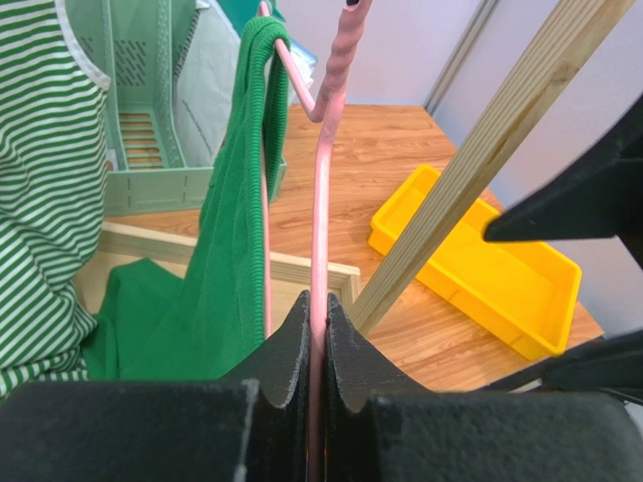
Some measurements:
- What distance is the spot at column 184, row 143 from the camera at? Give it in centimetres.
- 72.4 cm
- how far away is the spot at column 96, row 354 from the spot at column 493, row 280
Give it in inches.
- 26.4 in
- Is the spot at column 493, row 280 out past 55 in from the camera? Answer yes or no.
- No
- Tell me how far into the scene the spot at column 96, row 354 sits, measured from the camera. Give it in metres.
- 0.484 m
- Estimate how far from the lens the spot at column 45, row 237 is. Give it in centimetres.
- 44.5 cm
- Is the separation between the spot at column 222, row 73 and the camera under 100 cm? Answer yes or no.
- Yes
